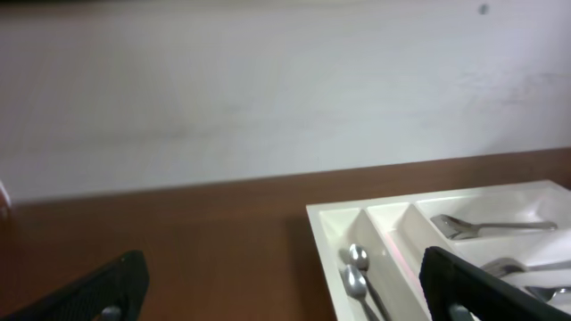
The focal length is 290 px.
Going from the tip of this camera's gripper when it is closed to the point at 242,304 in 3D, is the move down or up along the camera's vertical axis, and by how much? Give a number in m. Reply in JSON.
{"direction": "down", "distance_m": 0.153}

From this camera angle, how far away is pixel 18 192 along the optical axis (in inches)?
25.26

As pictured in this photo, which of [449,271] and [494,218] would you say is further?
[494,218]

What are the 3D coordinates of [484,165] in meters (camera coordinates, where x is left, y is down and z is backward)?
(-0.467, 0.009, -0.678)

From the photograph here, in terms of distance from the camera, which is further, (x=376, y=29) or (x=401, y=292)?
(x=376, y=29)

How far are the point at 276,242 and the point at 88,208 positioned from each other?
42.5 centimetres

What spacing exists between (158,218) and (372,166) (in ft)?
1.613

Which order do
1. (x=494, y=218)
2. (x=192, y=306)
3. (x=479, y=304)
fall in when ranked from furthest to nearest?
(x=494, y=218) → (x=192, y=306) → (x=479, y=304)

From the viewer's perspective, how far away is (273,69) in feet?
1.946

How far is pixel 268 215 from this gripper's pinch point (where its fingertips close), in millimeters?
461

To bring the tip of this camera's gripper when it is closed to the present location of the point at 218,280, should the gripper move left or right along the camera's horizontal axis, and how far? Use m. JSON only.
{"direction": "left", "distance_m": 0.097}

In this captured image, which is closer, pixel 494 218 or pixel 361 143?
pixel 494 218

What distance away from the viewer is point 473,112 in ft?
2.218

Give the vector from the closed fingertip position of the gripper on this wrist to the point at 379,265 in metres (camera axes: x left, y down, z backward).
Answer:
(-0.129, 0.109, -0.302)

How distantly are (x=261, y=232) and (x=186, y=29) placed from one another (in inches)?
15.97

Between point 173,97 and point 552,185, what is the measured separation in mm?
721

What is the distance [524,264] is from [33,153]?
91.2 centimetres

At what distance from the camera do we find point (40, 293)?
1.349 feet

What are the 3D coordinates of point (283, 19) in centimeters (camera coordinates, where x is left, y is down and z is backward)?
(0.6, -27.5, -55.8)

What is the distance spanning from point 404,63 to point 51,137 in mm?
763

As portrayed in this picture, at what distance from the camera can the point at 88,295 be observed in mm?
68

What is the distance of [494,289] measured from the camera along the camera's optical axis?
2.54 inches

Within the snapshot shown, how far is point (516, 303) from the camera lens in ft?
0.193

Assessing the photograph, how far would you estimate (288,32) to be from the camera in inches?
22.37

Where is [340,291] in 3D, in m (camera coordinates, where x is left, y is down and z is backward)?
(-0.062, 0.148, -0.329)

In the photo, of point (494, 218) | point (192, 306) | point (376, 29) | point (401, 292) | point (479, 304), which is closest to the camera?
point (479, 304)

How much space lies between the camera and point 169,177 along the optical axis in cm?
66.2
